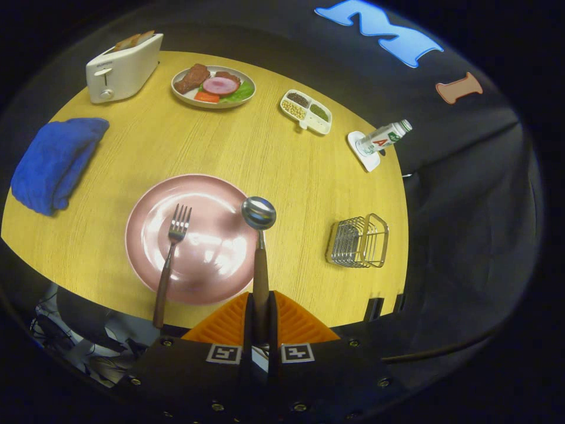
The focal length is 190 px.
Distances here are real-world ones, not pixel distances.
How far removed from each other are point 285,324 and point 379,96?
810mm

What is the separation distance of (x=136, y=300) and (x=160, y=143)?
30.7cm

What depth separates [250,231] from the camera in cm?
29.7

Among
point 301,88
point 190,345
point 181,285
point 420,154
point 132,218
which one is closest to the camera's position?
point 190,345

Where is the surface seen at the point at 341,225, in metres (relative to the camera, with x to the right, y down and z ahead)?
(0.127, 0.032, 0.392)

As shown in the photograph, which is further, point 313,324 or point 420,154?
point 420,154

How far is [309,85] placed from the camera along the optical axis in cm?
54.4

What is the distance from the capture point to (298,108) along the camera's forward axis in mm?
454

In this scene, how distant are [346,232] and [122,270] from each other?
426mm

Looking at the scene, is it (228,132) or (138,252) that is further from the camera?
(228,132)

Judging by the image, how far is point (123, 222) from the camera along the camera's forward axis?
21.2 centimetres

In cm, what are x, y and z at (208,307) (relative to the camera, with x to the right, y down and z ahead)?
(-11.1, 17.0, 24.2)

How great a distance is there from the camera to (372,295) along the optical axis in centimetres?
43.5

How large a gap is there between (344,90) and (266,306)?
769mm

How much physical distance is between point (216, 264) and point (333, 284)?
0.254 metres

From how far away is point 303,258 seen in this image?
354mm

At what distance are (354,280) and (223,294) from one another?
0.315m

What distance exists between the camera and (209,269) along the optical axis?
0.257 meters

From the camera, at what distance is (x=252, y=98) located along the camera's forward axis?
0.404m

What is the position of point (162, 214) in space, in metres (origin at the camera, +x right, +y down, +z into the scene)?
(-0.175, 0.004, 0.239)

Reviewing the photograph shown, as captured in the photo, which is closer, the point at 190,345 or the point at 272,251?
the point at 190,345

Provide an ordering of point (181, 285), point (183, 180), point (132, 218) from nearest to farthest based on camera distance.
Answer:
point (132, 218) < point (181, 285) < point (183, 180)

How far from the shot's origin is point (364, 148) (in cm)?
54.8
